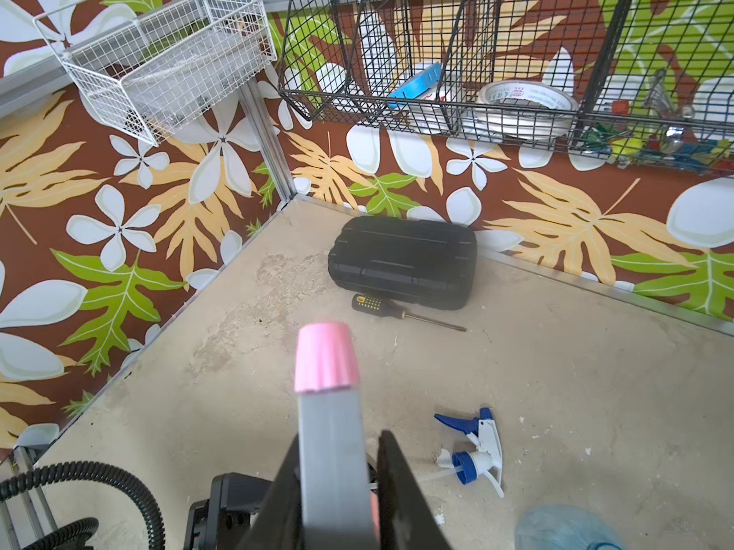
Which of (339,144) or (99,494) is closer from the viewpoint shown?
(99,494)

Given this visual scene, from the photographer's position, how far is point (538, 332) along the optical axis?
49.2 centimetres

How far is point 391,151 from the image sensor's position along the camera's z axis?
0.590m

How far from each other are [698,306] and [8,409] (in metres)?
1.092

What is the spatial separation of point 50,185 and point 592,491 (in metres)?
0.820

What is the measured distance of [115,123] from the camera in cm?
43.1

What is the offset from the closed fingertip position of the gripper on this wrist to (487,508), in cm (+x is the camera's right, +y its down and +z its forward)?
(14.5, 20.3, 27.7)

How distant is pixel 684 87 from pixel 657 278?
0.263m

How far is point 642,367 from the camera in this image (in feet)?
1.450

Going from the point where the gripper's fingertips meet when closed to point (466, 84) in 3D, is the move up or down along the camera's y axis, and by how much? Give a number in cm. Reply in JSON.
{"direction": "up", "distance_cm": 28.3}

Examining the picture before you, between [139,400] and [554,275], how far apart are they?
29.68 inches

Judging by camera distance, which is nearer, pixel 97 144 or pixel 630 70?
pixel 630 70

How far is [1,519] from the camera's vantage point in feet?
1.400

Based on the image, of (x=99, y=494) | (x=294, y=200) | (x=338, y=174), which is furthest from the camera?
(x=294, y=200)

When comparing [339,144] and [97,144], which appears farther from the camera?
[339,144]

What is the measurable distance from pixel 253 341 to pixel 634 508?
547 mm

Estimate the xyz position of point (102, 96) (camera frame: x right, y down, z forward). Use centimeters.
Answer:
(-36.8, -23.1, 39.6)

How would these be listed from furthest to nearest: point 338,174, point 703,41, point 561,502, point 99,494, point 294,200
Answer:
1. point 294,200
2. point 338,174
3. point 99,494
4. point 561,502
5. point 703,41

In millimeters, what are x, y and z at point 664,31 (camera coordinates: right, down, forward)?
(279, -215, 317)

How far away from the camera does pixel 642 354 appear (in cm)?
45.2

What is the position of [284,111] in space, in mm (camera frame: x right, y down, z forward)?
(-184, -336, 664)

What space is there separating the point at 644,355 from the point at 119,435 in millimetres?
804

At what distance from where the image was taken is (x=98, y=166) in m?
0.476

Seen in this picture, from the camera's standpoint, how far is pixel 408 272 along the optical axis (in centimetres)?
50.9

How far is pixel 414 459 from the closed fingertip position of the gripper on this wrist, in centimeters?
36.7

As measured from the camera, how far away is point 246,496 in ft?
0.691

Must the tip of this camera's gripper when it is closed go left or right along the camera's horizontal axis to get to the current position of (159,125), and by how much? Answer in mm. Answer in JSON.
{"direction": "left", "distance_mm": 274}
